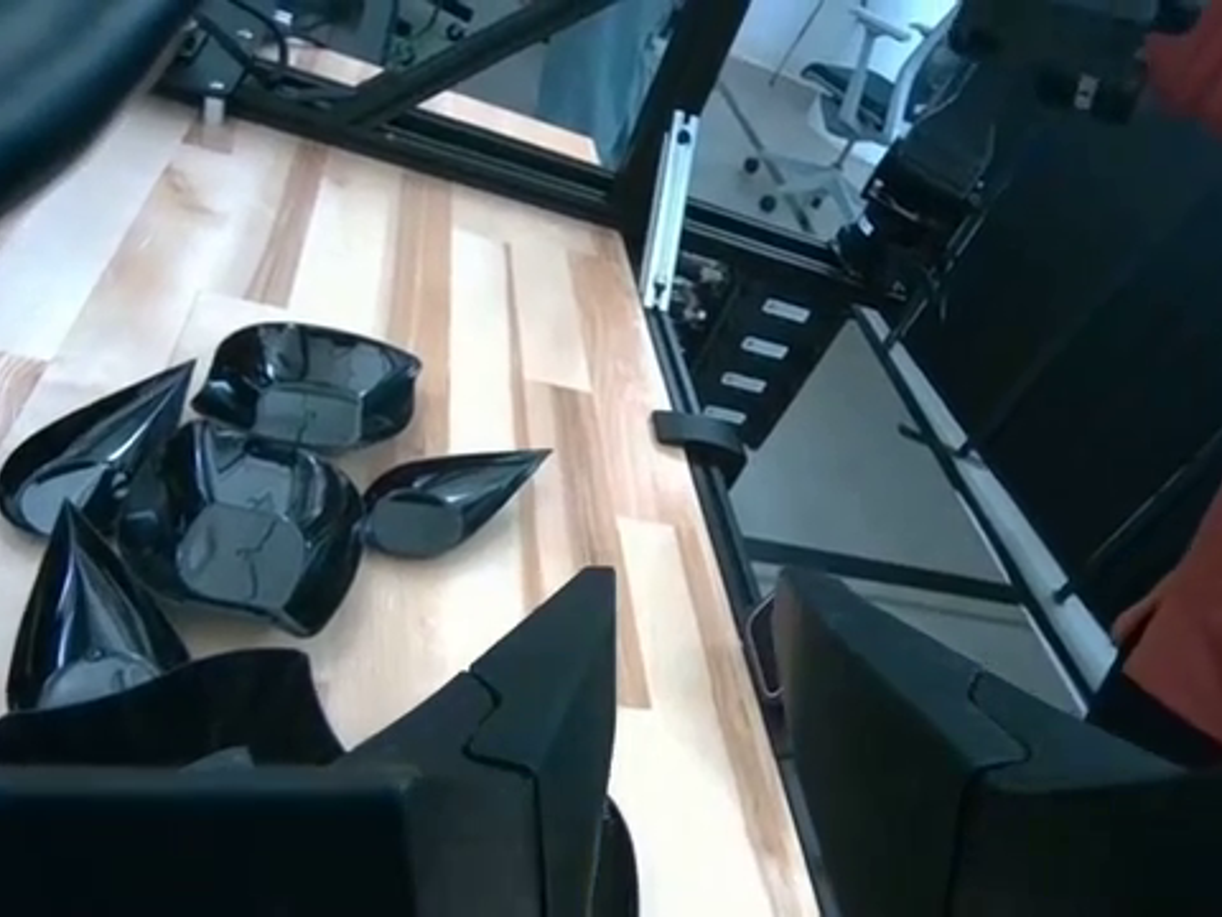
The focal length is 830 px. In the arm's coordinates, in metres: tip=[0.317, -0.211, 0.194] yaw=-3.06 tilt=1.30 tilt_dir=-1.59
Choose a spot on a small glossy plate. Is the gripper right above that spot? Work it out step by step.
Small glossy plate: at (311, 385)
Spot straight below the gripper: below the image
Offset right in the image ~ -0.106 m
Offset up in the image ~ 0.247 m
Image right, in the arm's axes = (cos(yaw), sin(yaw)) = (cos(-3.06), sin(-3.06)) = (-0.997, -0.082)
Image up, in the arm's axes = (-sin(yaw), cos(yaw)) = (0.082, -0.997)
Move = offset right * image right + offset up * image up = -0.106 * (-0.997, -0.082) + 0.247 * (0.082, -0.997) = (0.126, -0.238) m
New position = tip + move = (0.317, -0.211) + (0.126, -0.238) = (0.443, -0.449) m
Distance to move = sqrt(0.126**2 + (-0.238)**2) = 0.269 m
Lined up (within 0.02 m)? 0.269 >= 0.02, so no
